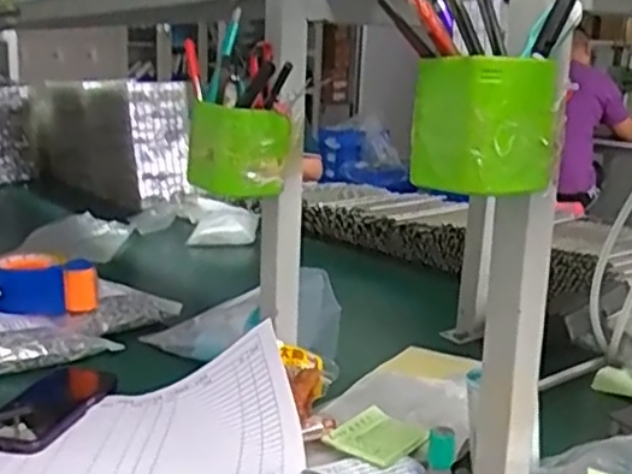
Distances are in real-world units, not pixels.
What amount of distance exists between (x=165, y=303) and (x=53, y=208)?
4.401 feet

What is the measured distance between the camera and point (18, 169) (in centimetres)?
236.8

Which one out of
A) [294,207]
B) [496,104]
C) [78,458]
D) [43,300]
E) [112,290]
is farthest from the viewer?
[112,290]

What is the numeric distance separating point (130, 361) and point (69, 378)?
0.085 m

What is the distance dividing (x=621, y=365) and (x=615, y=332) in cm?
4.0

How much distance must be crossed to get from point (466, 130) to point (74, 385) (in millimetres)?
627

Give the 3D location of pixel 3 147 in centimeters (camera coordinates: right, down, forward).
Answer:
(-97.7, -28.0, 231.4)

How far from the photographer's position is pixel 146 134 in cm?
194.8

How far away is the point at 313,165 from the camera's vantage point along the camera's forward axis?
107.47 inches

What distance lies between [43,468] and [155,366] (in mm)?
290

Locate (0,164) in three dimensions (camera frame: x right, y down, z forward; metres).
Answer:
(-0.994, -0.229, 2.335)

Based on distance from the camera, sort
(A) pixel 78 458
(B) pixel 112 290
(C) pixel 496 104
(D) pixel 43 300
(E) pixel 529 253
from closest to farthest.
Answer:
1. (C) pixel 496 104
2. (E) pixel 529 253
3. (A) pixel 78 458
4. (D) pixel 43 300
5. (B) pixel 112 290

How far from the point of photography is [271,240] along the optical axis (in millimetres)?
787

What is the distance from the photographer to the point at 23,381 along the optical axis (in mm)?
872

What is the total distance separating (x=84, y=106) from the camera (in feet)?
7.164

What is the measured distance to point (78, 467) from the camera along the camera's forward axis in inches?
26.27

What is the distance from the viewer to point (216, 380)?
0.782 meters

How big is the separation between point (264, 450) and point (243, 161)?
264 mm

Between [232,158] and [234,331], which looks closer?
[232,158]

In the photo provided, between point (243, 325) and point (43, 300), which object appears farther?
point (43, 300)

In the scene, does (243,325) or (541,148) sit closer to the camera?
(541,148)

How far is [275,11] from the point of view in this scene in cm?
76.2

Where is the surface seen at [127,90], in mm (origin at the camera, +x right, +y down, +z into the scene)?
(-492, -380, 1938)
